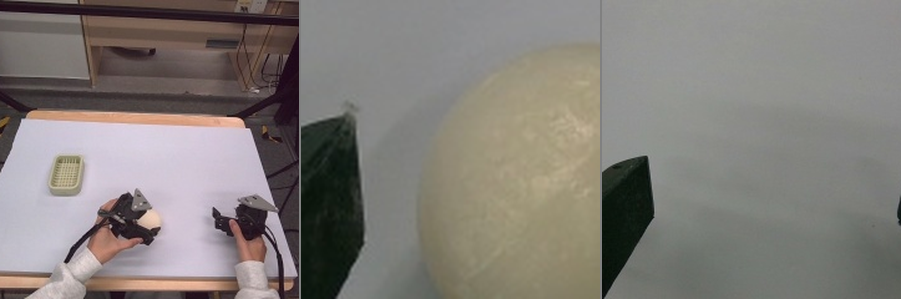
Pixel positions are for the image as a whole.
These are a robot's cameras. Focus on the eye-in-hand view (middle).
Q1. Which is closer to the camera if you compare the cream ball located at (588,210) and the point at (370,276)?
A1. The cream ball located at (588,210).

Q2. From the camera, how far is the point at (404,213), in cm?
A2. Roughly 14.1 centimetres.

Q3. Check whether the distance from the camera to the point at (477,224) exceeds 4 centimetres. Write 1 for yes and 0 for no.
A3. 1

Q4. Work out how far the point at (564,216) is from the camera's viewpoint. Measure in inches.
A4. Roughly 4.0 inches.

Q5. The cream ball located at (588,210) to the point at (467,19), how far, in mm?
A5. Roughly 78 millimetres.

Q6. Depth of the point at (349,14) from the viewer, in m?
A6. Roughly 0.165 metres.

